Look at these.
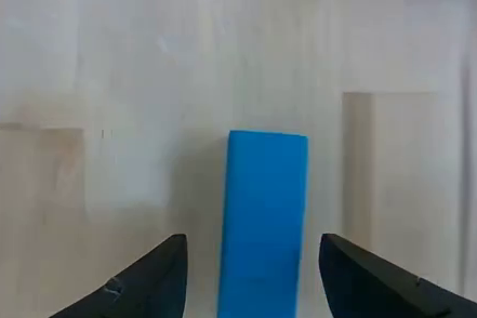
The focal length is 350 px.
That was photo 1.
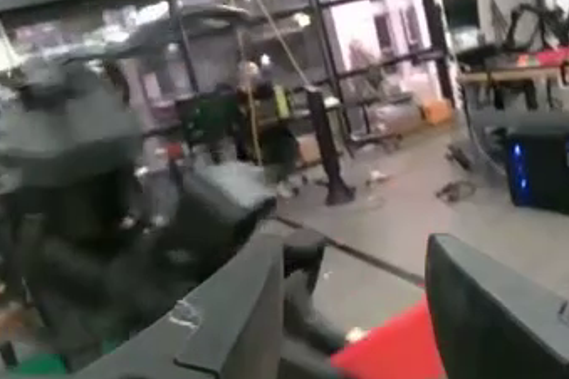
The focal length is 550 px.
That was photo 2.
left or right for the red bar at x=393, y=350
Going by the photo, right.
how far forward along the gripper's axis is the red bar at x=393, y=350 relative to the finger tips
Estimated 11.6 centimetres.
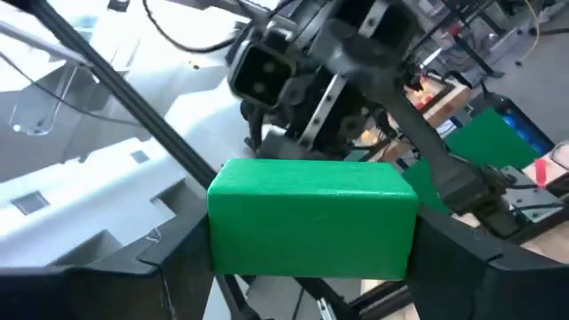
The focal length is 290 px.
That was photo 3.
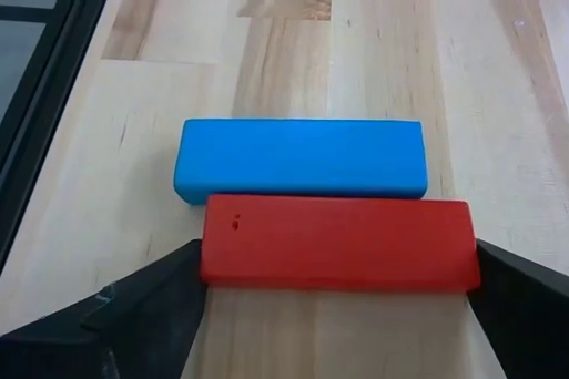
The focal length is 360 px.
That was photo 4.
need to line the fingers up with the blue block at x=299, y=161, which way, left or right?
Should be left.
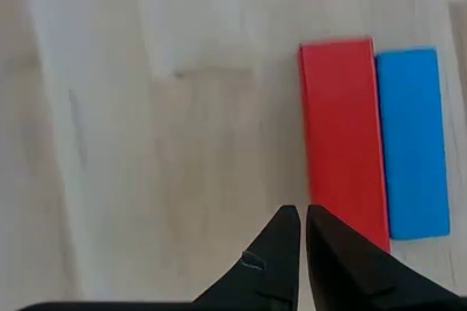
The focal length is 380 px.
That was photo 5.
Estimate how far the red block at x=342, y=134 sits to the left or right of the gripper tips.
Looks like 1.6 centimetres right.
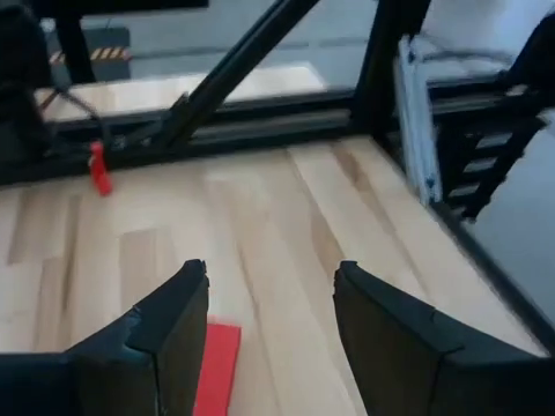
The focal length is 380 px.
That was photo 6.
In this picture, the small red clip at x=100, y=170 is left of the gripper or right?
I'd say left.
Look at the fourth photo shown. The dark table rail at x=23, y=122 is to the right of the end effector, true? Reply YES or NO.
NO.
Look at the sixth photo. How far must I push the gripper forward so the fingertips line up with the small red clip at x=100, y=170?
The small red clip at x=100, y=170: 24.0 centimetres.
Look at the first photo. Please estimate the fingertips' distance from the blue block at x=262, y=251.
It measures 0.7 centimetres.
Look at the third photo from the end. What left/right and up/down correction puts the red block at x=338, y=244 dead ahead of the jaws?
Shift it 0.4 centimetres left and 1.3 centimetres up.
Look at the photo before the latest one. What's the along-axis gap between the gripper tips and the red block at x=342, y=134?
Around 4.1 centimetres to go.
